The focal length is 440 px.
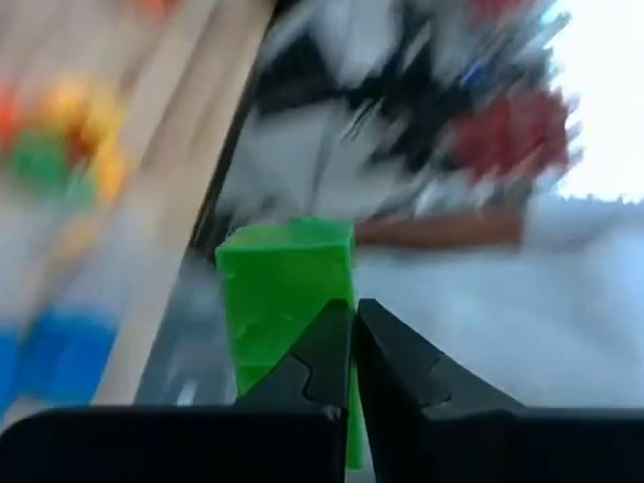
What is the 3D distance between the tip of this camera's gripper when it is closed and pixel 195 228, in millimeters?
423

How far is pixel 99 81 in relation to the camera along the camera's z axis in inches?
15.71

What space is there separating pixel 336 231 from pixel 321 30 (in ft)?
2.385

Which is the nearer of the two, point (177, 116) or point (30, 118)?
point (30, 118)

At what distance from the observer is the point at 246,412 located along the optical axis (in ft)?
0.114

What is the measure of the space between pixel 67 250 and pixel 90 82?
15.5cm

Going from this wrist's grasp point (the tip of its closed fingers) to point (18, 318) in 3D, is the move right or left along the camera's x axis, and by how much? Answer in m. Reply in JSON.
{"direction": "left", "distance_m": 0.239}

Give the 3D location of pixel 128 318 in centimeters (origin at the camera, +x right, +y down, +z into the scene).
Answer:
(-18.5, 7.4, 40.9)

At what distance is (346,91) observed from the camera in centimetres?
83.2

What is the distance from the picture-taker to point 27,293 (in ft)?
1.079

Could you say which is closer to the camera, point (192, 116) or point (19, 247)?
point (19, 247)

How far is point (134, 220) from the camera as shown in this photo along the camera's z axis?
423mm

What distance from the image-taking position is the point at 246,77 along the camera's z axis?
1.998ft

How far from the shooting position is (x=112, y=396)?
0.387 meters

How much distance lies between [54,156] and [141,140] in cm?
10.8

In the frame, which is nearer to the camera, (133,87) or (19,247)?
(19,247)

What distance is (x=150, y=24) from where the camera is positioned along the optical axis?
0.459m

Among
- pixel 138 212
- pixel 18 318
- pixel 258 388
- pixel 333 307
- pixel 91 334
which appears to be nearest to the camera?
pixel 258 388

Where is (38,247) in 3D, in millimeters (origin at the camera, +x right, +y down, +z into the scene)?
(-226, 5, 338)

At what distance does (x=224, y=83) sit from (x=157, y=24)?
115mm

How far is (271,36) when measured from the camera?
667 mm

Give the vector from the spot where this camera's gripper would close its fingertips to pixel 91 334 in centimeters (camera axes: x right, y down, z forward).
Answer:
(-20.5, 6.0, 25.5)

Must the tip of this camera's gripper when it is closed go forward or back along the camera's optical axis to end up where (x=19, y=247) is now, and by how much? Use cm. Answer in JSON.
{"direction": "forward", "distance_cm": 21.7}

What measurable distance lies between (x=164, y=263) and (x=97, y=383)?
13.3 cm

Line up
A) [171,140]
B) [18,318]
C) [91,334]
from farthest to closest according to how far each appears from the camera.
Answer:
[171,140]
[91,334]
[18,318]

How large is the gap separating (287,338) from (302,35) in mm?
706

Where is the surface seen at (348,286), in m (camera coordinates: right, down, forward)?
(0.006, 0.010, 0.101)
